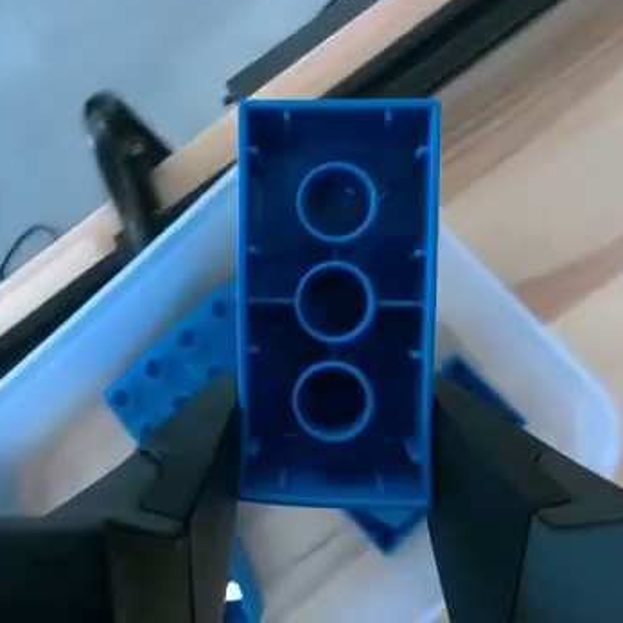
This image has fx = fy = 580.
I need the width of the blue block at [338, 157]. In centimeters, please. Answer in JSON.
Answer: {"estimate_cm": 3.0}
